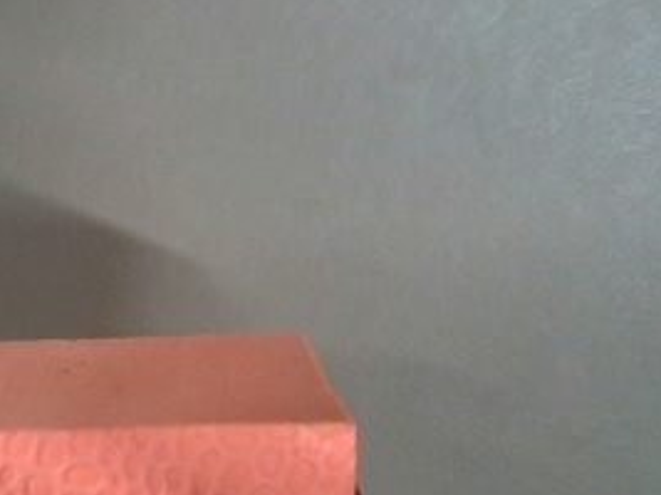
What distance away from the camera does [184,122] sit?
8.51 inches

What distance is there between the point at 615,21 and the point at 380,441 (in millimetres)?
115

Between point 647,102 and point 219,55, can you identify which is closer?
point 219,55

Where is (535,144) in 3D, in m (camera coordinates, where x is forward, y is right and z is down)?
(0.233, 0.048, -0.025)

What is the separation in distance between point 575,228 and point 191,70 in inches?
3.93

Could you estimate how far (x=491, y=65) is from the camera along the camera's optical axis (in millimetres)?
226

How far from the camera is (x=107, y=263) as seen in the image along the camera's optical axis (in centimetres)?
22.1

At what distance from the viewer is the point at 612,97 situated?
233 millimetres

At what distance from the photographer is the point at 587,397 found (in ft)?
0.829

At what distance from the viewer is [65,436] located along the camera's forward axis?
11.2 centimetres

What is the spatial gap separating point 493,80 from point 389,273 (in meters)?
0.052

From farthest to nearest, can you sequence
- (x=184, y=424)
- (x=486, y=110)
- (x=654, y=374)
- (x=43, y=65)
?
1. (x=654, y=374)
2. (x=486, y=110)
3. (x=43, y=65)
4. (x=184, y=424)

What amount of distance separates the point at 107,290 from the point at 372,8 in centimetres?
9.0

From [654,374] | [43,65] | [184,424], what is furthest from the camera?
[654,374]

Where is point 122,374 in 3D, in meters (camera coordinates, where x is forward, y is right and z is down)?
(0.142, -0.031, 0.019)

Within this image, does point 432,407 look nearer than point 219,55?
No

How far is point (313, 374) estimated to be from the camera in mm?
145

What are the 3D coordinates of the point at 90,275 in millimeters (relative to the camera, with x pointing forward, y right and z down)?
(221, -56, 7)

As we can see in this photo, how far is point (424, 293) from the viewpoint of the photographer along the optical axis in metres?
0.238

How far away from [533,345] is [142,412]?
0.474 ft

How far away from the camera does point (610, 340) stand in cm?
25.0

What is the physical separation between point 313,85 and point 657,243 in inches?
3.68

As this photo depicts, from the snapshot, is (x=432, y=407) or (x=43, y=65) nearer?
(x=43, y=65)
